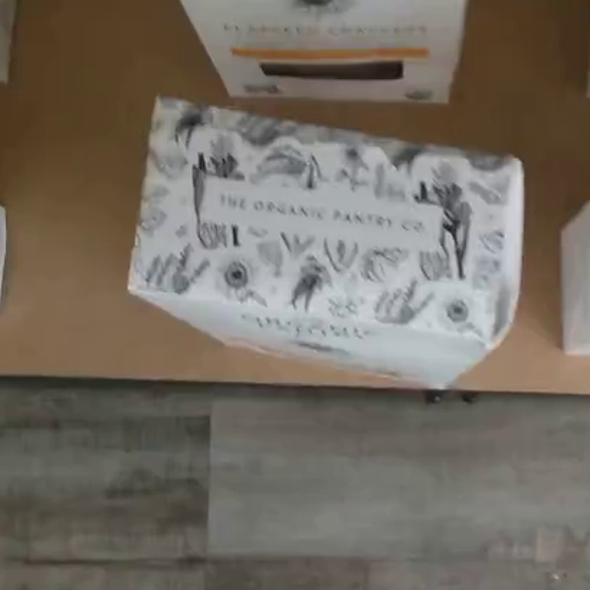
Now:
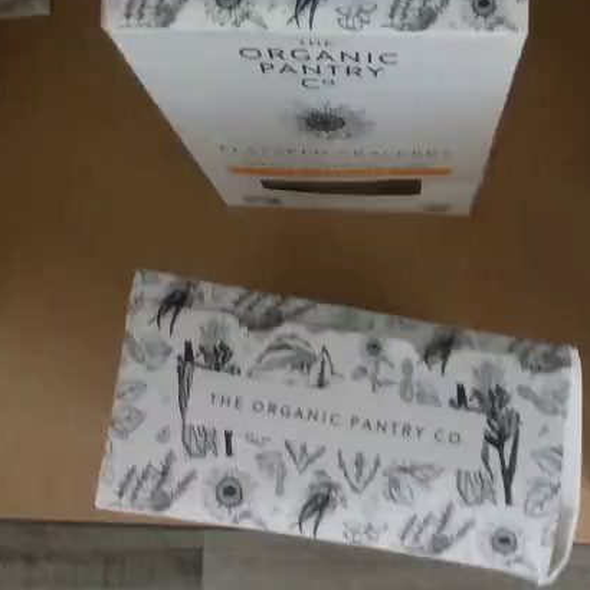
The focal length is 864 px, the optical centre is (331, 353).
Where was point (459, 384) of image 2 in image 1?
[422, 182]
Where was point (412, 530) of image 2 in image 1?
[384, 304]
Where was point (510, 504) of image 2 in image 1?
[462, 279]
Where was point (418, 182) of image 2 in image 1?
[399, 64]
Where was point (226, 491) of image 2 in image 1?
[234, 275]
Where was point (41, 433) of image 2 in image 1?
[66, 300]
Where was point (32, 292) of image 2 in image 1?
[56, 175]
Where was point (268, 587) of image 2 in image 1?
[269, 449]
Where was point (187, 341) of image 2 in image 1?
[200, 153]
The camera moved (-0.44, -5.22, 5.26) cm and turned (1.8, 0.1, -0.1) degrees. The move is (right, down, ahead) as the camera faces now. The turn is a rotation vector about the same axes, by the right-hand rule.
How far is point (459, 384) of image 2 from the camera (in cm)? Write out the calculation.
Same point in image 1: (422, 182)
Lens distortion: small
With the camera's turn undone = (422, 182) rotated by (-1.8, -0.1, 0.1) degrees = (420, 210)
Parallax in y = 210 - 384 = -174 px
Pixels from centre = 210 - 353 = -143 px
Depth = (focal length × move down - pixels from centre × move ahead) / parallax = (864 × (-5.22) - (-143) × 5.26) / (-174) = (-4510.08 - (-752.18)) / (-174) = -3757.9 / (-174) = 21.6 cm
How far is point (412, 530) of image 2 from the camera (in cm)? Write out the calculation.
Same point in image 1: (384, 304)
Lens distortion: small
With the camera's turn undone = (384, 304) rotated by (-1.8, -0.1, 0.1) degrees = (382, 331)
Parallax in y = 331 - 530 = -199 px
Pixels from centre = 331 - 353 = -22 px
Depth = (focal length × move down - pixels from centre × move ahead) / parallax = (864 × (-5.22) - (-22) × 5.26) / (-199) = (-4510.08 - (-115.72)) / (-199) = -4394.36 / (-199) = 22.1 cm
